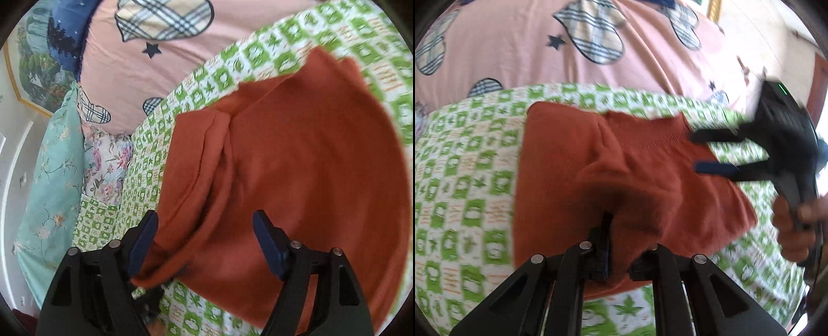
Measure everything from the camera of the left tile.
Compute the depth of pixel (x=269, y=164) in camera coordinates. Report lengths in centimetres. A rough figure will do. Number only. 16
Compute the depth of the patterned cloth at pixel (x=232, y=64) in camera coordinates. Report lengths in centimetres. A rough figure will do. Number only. 23
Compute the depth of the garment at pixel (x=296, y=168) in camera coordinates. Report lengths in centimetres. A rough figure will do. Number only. 14
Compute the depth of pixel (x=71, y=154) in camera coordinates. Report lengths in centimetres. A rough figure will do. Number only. 53
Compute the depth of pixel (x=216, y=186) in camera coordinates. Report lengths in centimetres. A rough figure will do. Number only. 20
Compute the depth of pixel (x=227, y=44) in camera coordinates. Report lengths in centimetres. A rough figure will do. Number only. 23
